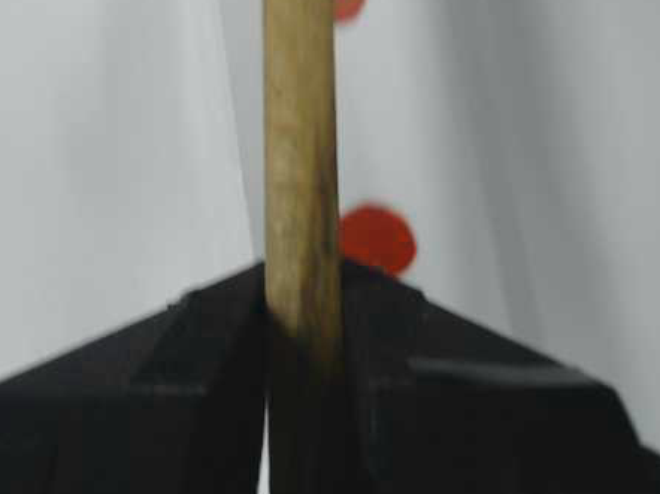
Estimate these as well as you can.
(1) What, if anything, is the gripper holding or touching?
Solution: A light brown, wooden-looking stick.
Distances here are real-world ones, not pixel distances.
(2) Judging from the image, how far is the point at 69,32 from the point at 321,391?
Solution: About 158 mm, straight-line.
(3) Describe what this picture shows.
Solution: A light brown, wooden-looking stick runs upright between dark gripper jaws, in front of a pale whitish-grey background with red spots.
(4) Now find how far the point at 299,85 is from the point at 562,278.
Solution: The distance is about 130 mm.
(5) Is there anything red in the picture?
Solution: Yes, there is.
